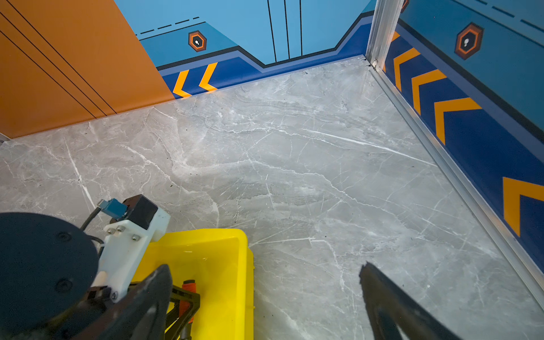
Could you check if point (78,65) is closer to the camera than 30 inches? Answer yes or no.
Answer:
Yes
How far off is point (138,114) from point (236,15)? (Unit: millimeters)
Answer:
Roughly 371 millimeters
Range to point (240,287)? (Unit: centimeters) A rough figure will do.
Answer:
Roughly 20 centimeters
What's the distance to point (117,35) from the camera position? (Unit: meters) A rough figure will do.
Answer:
Roughly 0.46 meters
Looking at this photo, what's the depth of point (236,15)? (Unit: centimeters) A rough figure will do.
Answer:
Roughly 45 centimeters
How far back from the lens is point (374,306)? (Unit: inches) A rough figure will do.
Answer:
Roughly 3 inches
